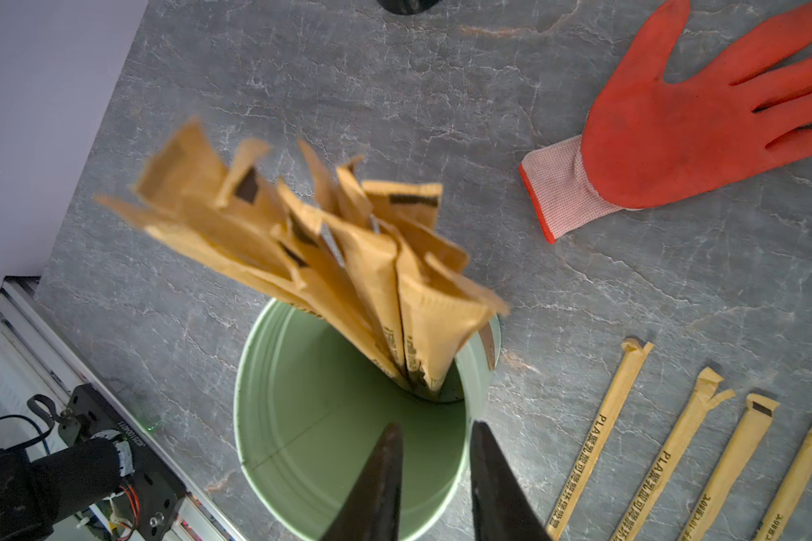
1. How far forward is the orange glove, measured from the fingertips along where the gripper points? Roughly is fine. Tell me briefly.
I'd say 17 cm.
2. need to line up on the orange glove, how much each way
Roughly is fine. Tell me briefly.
Roughly 17 cm to the right and 7 cm up.
